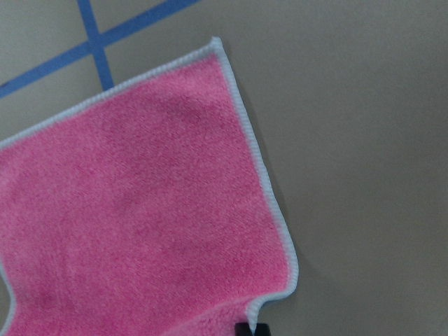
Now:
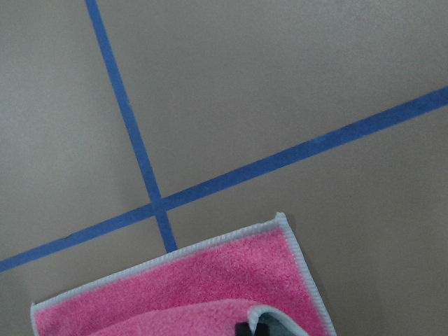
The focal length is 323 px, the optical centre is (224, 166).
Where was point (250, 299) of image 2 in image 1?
[183, 131]
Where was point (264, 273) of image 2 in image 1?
[196, 100]
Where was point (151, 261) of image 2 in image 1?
[88, 101]
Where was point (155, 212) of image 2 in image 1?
[92, 50]
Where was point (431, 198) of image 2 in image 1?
[362, 11]
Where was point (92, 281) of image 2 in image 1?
[29, 128]
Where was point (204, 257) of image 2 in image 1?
[139, 90]
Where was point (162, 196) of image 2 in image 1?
[100, 31]
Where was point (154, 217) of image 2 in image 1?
[91, 55]
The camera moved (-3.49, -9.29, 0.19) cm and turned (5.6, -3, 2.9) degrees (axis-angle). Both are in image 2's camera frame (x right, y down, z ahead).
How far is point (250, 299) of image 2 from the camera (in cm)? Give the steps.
Same point in image 1: (183, 131)
Lens distortion: small
Corrected for the turn = (183, 131) rotated by (-5.6, 3, -2.9) degrees = (199, 164)
Disparity in y = 164 - 299 = -135 px
Pixels from centre = 164 - 166 = -2 px
Depth = (focal length × move down - pixels from centre × move ahead) / disparity = (323 × (-9.29) - (-2) × 0.19) / (-135) = (-3000.67 - (-0.38)) / (-135) = -3000.29 / (-135) = 22.2 cm
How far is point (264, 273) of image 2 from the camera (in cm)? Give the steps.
Same point in image 1: (196, 100)
Lens distortion: small
Corrected for the turn = (196, 100) rotated by (-5.6, 3, -2.9) degrees = (211, 134)
Disparity in y = 134 - 273 = -139 px
Pixels from centre = 134 - 166 = -32 px
Depth = (focal length × move down - pixels from centre × move ahead) / disparity = (323 × (-9.29) - (-32) × 0.19) / (-139) = (-3000.67 - (-6.08)) / (-139) = -2994.59 / (-139) = 21.5 cm
